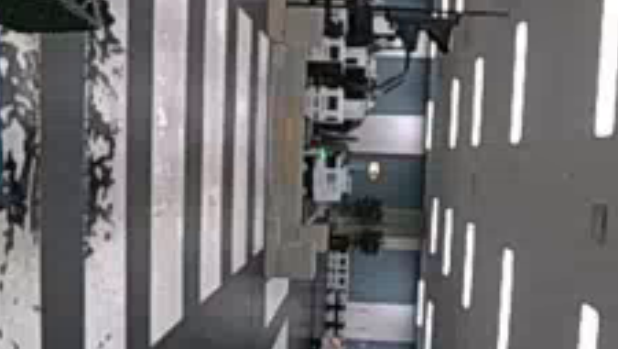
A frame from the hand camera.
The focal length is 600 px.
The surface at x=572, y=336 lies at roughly 4.28 metres from the camera.
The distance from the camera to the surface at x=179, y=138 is 3.56 metres.
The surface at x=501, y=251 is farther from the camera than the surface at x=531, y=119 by 0.98 metres.
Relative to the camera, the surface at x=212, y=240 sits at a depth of 4.37 metres.
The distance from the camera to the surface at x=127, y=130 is 2.80 metres.
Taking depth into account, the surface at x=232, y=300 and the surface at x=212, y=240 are 0.91 metres apart.
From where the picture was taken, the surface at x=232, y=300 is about 5.06 metres away.
